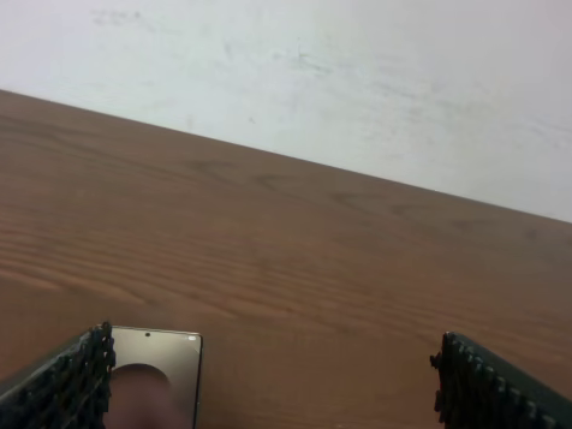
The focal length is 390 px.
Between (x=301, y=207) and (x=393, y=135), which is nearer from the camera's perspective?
(x=301, y=207)

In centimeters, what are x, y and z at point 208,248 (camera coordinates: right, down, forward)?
(-7.5, 3.2, 37.7)

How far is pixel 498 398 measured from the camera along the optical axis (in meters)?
0.071

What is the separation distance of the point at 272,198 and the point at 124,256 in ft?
0.661

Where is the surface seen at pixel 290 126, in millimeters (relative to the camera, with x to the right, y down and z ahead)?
(6, -133, 595)

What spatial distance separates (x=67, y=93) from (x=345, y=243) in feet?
1.414

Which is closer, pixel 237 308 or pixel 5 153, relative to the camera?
pixel 237 308

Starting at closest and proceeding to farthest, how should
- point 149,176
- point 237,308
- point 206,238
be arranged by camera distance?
point 237,308 < point 206,238 < point 149,176

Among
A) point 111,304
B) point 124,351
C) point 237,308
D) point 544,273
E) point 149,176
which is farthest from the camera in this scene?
point 544,273

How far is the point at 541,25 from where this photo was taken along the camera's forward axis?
1.801 feet

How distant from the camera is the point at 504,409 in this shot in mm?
69

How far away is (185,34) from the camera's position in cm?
50.9

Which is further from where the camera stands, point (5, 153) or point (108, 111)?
point (108, 111)

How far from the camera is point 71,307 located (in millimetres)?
280

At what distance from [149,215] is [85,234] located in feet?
0.211

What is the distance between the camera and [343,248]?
44.0 cm

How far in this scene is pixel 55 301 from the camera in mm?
281

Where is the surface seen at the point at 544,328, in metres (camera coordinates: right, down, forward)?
(0.280, 0.124, 0.420)

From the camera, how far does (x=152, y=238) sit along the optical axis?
0.366 metres

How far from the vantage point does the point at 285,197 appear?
0.498m

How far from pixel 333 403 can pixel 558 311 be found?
0.341 metres

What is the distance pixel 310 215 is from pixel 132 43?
0.325m

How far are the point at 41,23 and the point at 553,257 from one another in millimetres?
775
